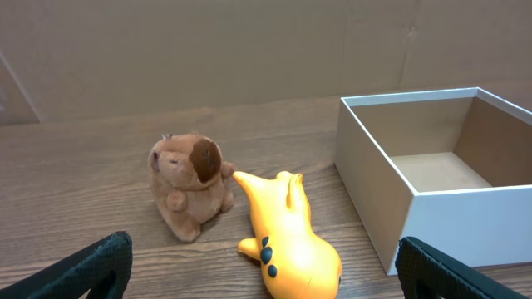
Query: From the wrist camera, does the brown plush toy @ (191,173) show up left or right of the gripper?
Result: Should be left.
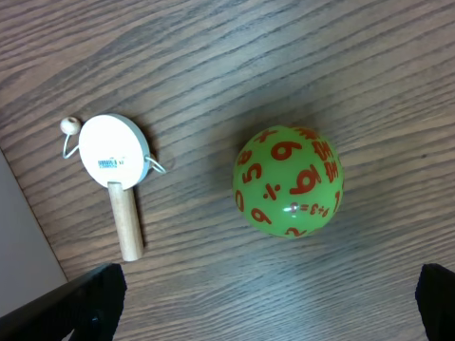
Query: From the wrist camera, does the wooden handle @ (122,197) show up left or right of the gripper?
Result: Should be left.
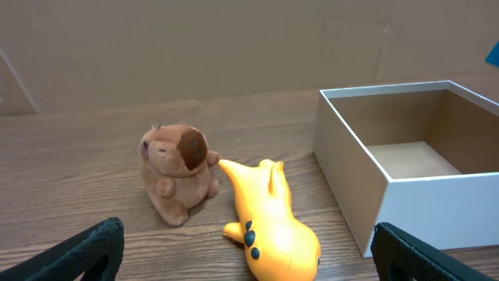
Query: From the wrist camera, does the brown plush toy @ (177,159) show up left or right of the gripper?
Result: Should be left.
